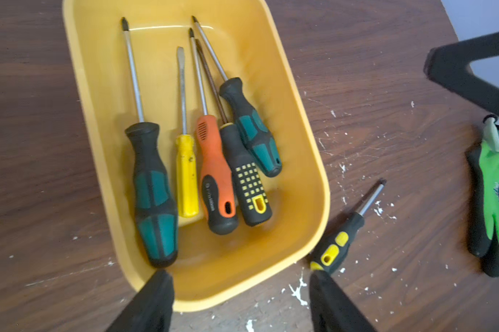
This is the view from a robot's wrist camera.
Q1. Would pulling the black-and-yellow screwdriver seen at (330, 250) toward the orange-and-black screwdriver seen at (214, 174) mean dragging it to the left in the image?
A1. yes

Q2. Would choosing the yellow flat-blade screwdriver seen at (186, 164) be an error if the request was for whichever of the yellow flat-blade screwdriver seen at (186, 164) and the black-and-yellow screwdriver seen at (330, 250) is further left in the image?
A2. no

